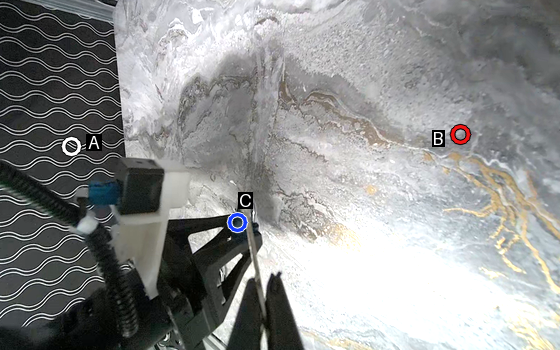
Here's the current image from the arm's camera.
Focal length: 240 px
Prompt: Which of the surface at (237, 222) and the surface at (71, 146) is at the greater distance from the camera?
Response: The surface at (71, 146).

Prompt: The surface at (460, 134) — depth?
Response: 15.9 cm.

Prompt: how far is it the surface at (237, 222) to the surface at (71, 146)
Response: 66.1 cm.

